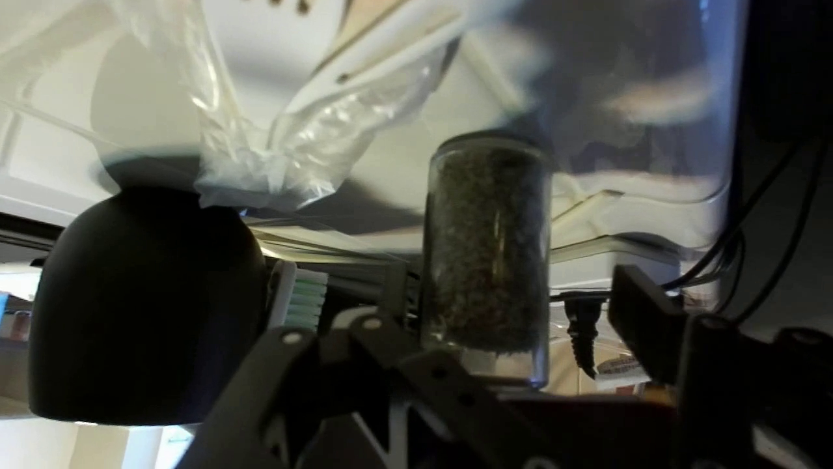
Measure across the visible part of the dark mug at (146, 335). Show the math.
Physical size ≈ 10.4 cm
Endpoints: (139, 425), (159, 187)
Apparent size = √((159 - 139)² + (425 - 187)²) = 239 px
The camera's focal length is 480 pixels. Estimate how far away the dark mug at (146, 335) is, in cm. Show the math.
Depth = focal length × physical size / apparent size = 480 × 10.4 / 239 = 20.9 cm
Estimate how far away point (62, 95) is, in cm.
13.8
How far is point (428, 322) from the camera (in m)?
0.148
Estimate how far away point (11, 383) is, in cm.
143.6
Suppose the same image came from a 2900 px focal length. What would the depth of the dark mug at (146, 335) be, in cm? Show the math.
Depth = focal length × physical size / apparent size = 2900 × 10.4 / 239 = 126.2 cm
